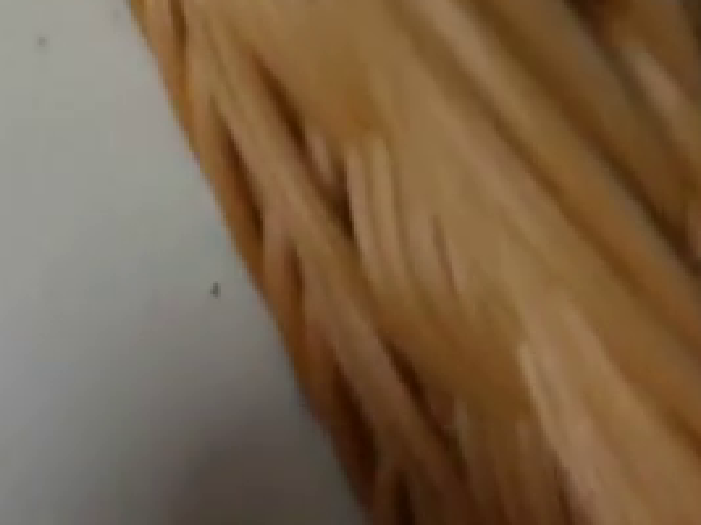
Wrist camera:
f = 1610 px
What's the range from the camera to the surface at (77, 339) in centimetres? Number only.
15.0
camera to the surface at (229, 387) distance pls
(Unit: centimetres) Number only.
15.8
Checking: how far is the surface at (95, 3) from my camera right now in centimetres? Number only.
15.7
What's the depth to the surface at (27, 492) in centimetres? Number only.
14.5
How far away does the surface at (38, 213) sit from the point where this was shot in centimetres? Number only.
15.0
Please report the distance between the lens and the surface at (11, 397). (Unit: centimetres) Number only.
14.6
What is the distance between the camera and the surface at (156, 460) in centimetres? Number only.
15.3
